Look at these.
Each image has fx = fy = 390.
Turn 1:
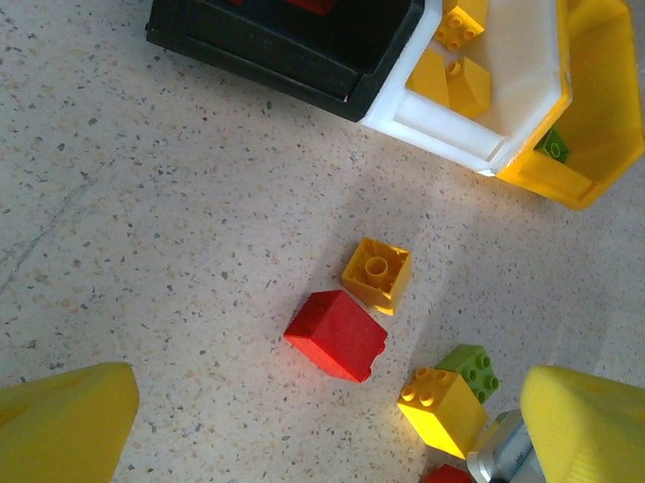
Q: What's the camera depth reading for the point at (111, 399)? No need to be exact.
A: approx. 8 centimeters
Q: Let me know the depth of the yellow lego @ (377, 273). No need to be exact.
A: approx. 24 centimeters
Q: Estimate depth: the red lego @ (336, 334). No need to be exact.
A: approx. 20 centimeters
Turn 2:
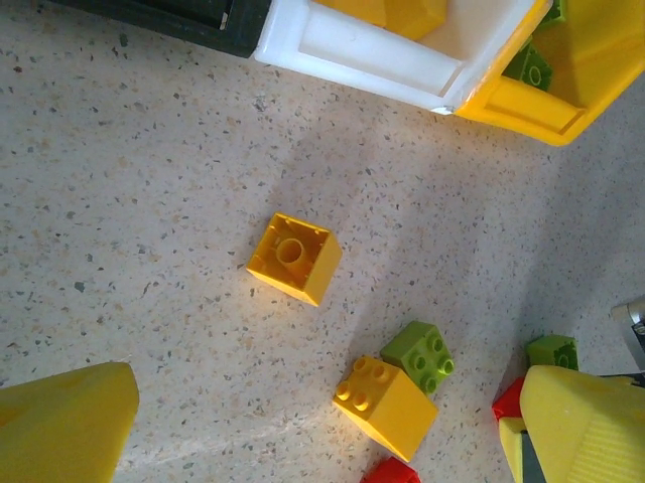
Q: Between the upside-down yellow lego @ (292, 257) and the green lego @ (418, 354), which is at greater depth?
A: the green lego
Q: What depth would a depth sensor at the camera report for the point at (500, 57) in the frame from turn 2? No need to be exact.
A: approx. 20 centimeters
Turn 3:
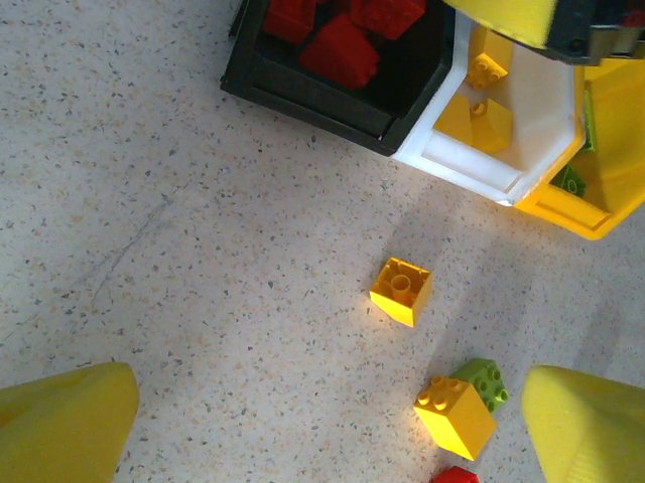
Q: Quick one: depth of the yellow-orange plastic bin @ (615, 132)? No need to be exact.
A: approx. 37 centimeters
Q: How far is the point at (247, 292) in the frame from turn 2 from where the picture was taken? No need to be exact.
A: approx. 19 centimeters
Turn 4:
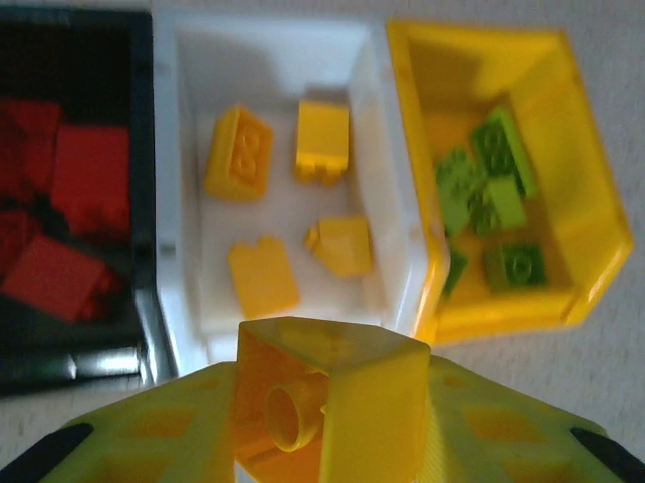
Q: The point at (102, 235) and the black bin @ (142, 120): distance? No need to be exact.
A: approx. 7 centimeters
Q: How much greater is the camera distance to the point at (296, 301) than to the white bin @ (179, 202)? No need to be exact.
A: approx. 4 centimeters
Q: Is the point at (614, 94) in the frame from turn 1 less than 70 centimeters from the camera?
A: yes
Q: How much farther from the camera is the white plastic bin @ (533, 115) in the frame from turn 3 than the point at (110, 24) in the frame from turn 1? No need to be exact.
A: 11 centimeters
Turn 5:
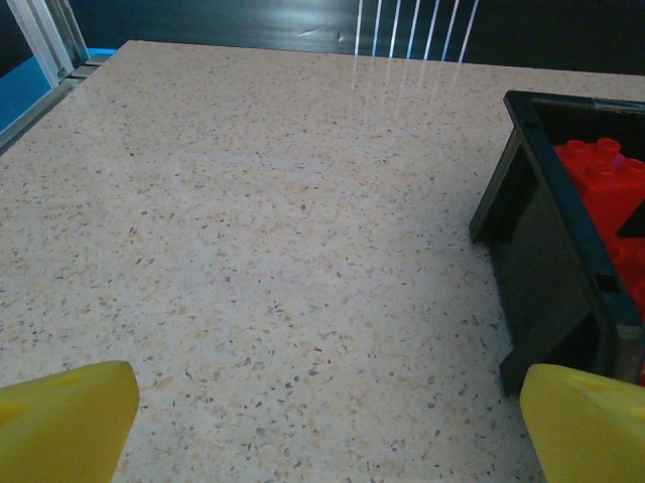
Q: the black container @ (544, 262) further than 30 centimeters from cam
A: no
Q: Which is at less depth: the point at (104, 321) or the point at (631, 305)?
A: the point at (631, 305)
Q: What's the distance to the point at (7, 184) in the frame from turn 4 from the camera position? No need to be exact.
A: approx. 20 centimeters
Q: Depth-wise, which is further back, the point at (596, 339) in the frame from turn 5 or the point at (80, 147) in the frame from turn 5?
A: the point at (80, 147) in the frame from turn 5
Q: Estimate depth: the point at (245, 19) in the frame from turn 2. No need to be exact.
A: approx. 15 centimeters
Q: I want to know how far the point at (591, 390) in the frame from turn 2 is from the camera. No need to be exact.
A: approx. 7 centimeters
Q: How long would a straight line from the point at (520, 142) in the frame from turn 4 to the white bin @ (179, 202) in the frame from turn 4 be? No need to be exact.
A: approx. 23 centimeters
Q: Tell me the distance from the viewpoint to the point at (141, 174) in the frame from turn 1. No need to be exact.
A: approx. 19 centimeters
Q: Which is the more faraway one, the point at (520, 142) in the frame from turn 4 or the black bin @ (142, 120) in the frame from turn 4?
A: the point at (520, 142) in the frame from turn 4
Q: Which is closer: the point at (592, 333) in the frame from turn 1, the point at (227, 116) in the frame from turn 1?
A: the point at (227, 116) in the frame from turn 1
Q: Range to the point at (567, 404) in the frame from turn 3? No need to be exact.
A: approx. 8 centimeters
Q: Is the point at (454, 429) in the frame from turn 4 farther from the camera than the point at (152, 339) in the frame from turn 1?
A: no
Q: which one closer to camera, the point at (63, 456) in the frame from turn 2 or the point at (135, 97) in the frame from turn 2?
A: the point at (63, 456) in the frame from turn 2
